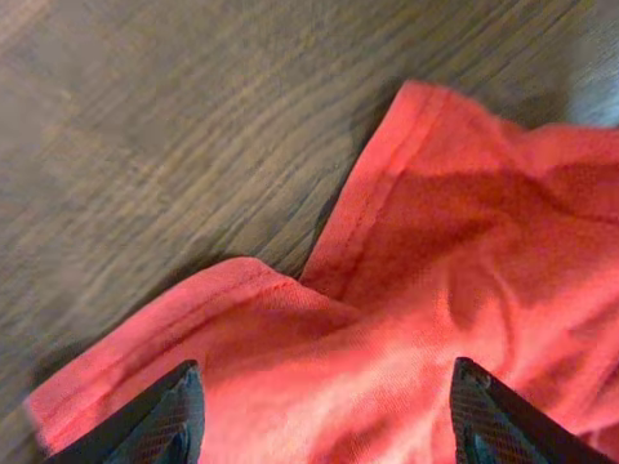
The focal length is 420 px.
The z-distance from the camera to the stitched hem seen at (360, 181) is 136 mm.
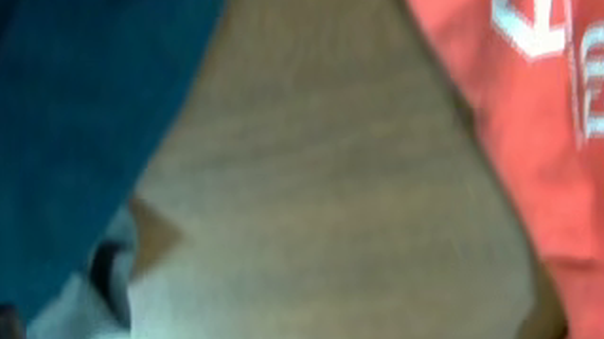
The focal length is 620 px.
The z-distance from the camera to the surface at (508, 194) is 237 mm.
